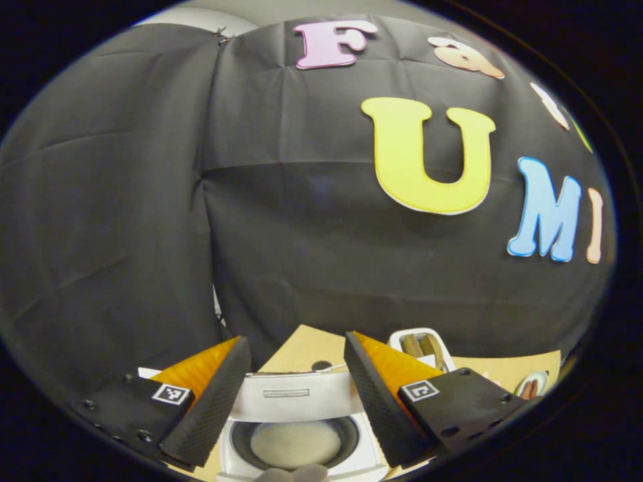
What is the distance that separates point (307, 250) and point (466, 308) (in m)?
0.58

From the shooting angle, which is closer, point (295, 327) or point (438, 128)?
point (438, 128)

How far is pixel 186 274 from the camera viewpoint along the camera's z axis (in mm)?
627

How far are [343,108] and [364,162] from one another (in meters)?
0.18

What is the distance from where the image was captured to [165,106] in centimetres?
40.8

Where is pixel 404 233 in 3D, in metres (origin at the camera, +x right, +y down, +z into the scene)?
(0.222, -0.021, 0.542)

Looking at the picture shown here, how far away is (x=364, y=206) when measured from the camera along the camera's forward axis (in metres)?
0.55

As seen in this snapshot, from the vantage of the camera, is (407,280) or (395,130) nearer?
(395,130)

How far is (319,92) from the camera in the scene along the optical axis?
460 millimetres

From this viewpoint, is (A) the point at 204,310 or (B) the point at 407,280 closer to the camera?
(B) the point at 407,280

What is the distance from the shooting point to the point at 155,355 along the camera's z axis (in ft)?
1.64

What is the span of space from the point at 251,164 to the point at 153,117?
387 mm

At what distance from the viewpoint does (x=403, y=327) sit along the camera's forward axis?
64.7cm

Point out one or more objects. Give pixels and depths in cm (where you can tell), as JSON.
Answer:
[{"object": "white toaster", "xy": [421, 345], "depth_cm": 39.8}, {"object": "light wooden table", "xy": [304, 349], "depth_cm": 62.2}, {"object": "white rice cooker", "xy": [301, 438]}]

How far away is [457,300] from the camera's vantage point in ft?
1.82

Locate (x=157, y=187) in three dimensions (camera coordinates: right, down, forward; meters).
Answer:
(-0.484, -0.190, 0.485)

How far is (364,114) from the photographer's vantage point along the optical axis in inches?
17.96

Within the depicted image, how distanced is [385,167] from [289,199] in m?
0.29
